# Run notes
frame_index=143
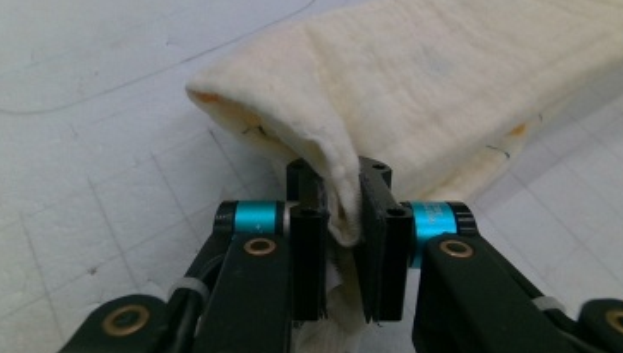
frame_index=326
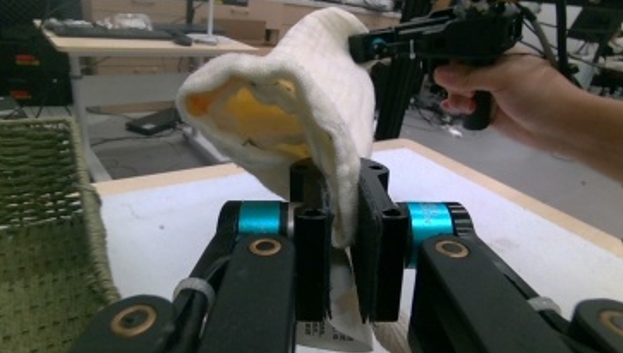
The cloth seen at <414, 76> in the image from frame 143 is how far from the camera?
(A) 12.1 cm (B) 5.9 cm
A
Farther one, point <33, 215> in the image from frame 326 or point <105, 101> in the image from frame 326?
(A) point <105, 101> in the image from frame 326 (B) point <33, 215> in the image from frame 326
A
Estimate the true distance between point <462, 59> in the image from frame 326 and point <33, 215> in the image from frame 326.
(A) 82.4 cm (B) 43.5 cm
B
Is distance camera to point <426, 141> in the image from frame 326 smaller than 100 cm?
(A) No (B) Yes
A
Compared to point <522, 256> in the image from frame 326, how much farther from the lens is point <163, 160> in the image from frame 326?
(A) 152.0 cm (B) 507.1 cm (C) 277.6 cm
A
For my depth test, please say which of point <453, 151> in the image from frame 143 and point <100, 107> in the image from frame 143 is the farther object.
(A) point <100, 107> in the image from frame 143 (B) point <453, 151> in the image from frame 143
A
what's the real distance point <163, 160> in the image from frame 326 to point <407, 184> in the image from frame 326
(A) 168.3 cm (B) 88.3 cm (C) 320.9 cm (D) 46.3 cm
A
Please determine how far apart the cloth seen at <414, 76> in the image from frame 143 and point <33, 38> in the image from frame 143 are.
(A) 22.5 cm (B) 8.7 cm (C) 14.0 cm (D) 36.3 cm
C
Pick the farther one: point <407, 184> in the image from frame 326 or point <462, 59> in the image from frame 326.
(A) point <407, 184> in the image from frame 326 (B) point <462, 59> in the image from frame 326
A
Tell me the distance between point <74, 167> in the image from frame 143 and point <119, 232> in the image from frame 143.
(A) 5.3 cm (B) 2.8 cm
B
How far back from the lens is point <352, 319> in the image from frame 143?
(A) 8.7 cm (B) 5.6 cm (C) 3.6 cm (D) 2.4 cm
A
